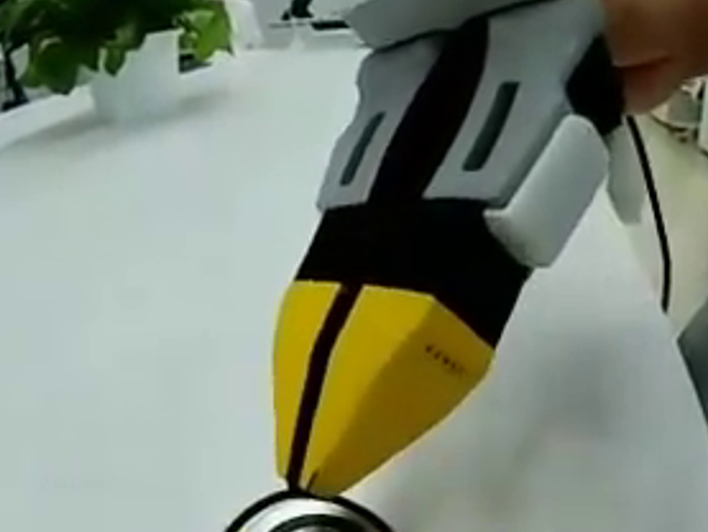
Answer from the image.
point (39, 144) camera distance ... 647 millimeters
sensor-to-point (121, 177) distance ... 464 millimeters
foreground pick, point (203, 517) vs point (377, 282) ... point (377, 282)
depth to point (116, 282) ... 283 millimeters
camera depth of point (555, 402) ... 195 millimeters
estimated 3D distance, point (203, 517) to point (116, 282) ... 175 millimeters
point (535, 221) observed depth ... 104 millimeters
